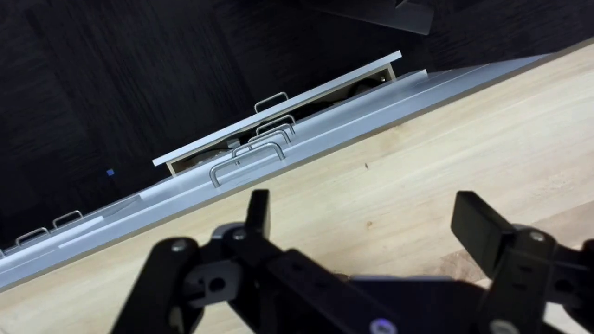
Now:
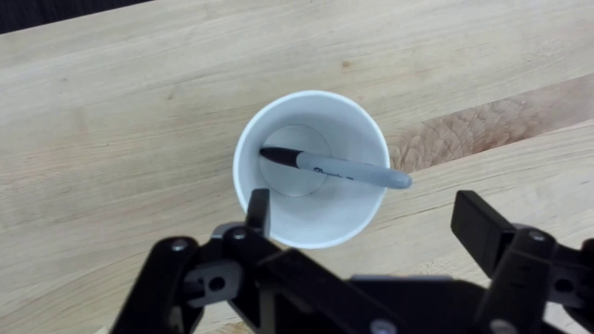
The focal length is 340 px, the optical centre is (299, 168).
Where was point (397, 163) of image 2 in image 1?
hidden
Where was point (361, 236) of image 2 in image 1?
out of view
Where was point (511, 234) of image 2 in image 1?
on the gripper
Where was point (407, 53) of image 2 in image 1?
[421, 207]
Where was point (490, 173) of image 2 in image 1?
hidden
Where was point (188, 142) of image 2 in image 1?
hidden
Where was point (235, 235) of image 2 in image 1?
on the gripper
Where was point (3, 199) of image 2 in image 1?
out of view
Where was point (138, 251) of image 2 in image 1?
out of view
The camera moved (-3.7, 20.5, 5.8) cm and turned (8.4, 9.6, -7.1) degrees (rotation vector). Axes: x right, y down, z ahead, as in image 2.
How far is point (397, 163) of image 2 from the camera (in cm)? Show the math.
Match in image 1: hidden, so can't triangulate
Depth by eye ≈ 30.6 cm
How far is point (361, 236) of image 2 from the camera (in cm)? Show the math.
Match in image 1: out of view, so can't triangulate
Depth by eye ≈ 30.7 cm
